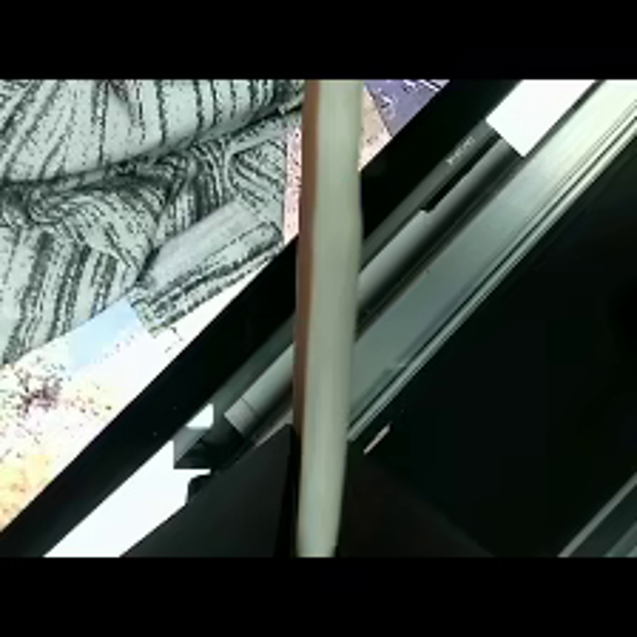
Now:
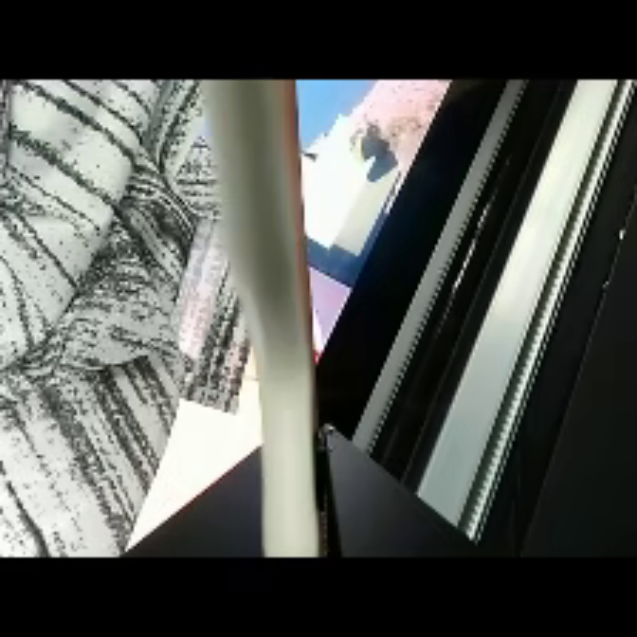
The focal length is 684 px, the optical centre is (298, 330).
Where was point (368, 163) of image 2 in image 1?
out of view
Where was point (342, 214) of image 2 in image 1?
out of view
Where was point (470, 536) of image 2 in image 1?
on the gripper
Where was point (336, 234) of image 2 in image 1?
out of view
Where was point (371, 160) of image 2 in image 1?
out of view
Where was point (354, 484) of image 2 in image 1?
on the gripper
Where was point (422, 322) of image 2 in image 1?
out of view
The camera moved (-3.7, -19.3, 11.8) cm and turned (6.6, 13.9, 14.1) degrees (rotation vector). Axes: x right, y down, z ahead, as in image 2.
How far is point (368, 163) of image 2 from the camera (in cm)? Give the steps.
Same point in image 1: out of view, so can't triangulate
Depth by eye ≈ 37.8 cm
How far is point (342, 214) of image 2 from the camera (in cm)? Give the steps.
Same point in image 1: out of view, so can't triangulate
Depth by eye ≈ 36.7 cm
